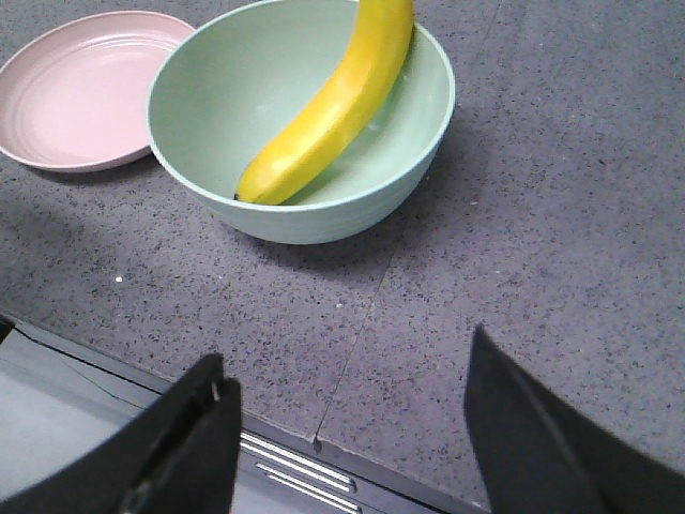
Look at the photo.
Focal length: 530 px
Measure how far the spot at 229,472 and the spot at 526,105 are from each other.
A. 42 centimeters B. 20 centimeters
A
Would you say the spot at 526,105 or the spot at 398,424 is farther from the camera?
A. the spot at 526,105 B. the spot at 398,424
A
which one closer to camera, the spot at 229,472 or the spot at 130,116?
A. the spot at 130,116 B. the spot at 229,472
B
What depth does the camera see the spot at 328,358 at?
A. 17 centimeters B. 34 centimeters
B
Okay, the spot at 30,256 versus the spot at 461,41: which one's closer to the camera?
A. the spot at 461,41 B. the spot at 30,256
B
